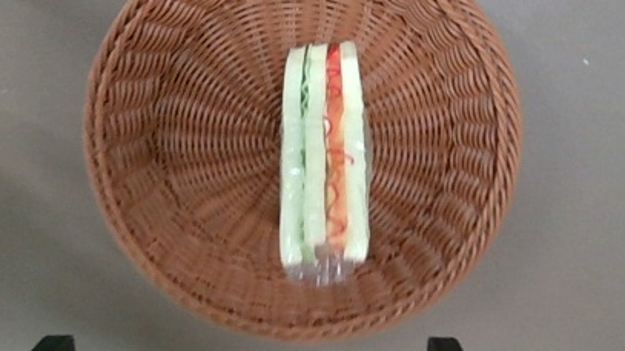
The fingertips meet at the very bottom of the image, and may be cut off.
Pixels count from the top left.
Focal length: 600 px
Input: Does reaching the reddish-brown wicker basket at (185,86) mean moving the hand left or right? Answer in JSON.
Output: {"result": "left"}
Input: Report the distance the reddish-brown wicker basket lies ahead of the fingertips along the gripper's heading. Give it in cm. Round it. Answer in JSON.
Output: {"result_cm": 29}
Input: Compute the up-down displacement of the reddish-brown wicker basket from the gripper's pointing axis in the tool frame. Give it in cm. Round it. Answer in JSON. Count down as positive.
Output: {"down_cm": -6}
